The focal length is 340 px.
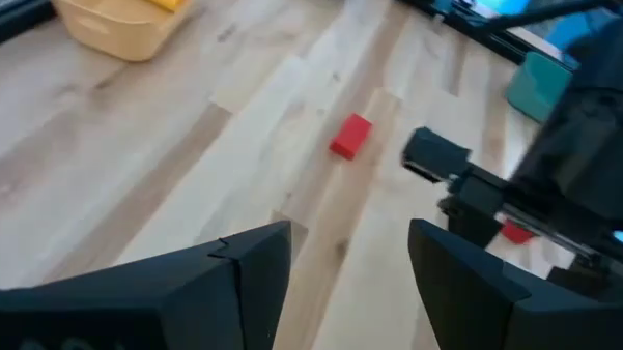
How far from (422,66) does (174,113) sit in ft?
1.327

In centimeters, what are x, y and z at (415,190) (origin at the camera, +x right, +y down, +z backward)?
(12.7, 1.8, -40.8)

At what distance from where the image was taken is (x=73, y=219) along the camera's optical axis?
0.900 feet

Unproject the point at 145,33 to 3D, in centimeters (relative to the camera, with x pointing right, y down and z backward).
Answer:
(-17.3, -14.8, -35.4)

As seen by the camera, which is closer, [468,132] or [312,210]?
[312,210]

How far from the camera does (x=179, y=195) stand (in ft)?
1.025

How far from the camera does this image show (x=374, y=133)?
43.8cm

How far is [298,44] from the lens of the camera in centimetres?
48.8

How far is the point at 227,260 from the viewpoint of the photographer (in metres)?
0.066

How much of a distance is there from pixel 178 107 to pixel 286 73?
0.494 feet

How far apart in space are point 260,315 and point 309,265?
0.249 metres

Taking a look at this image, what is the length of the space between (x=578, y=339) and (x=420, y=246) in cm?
5.1

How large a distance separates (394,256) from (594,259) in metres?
0.189

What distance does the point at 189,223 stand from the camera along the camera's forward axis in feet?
0.988

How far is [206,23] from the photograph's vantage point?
0.449m

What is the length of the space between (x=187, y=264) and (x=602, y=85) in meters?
0.216

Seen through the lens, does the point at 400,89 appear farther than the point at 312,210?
Yes

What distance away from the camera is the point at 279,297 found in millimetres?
89

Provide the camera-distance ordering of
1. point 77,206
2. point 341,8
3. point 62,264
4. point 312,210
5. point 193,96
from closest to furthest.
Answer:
point 62,264, point 77,206, point 312,210, point 193,96, point 341,8

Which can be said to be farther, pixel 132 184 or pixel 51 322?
pixel 132 184

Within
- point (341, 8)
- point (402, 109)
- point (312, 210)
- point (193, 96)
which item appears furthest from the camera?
point (341, 8)

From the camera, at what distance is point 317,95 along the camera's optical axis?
17.38 inches

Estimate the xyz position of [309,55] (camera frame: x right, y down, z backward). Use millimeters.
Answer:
(-3, -171, -481)
